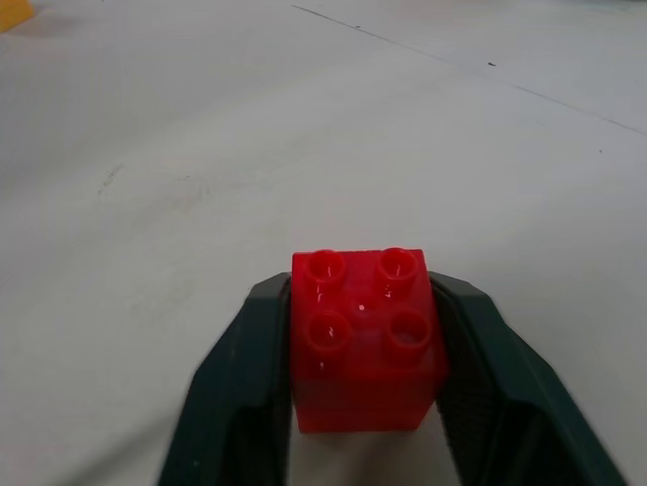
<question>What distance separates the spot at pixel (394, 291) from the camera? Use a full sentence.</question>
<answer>The distance between the lens and the spot at pixel (394, 291) is 8.0 cm.</answer>
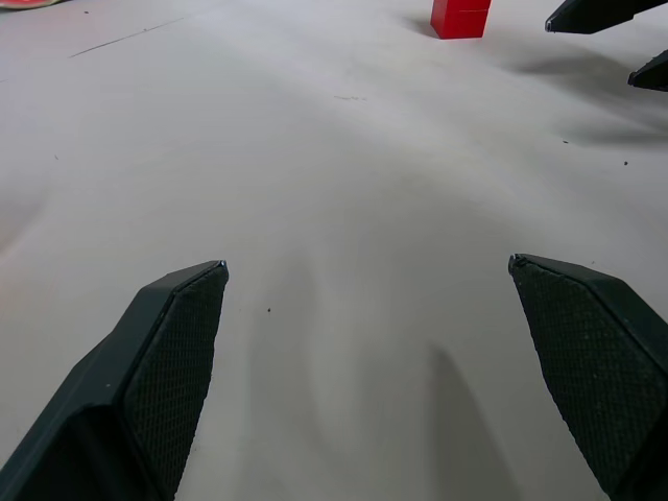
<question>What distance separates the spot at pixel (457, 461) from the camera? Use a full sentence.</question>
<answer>The distance between the lens and the spot at pixel (457, 461) is 10.4 cm.</answer>
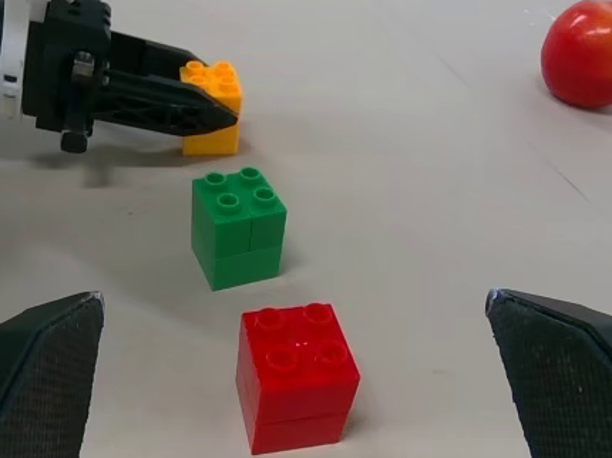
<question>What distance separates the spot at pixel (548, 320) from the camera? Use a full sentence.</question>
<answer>The distance between the lens and the spot at pixel (548, 320) is 8.7 cm.</answer>
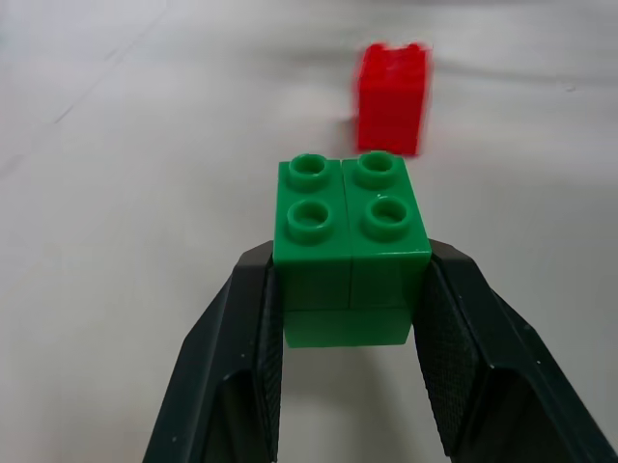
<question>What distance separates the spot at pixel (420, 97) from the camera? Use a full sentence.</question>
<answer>The distance between the lens and the spot at pixel (420, 97) is 15.4 cm.</answer>
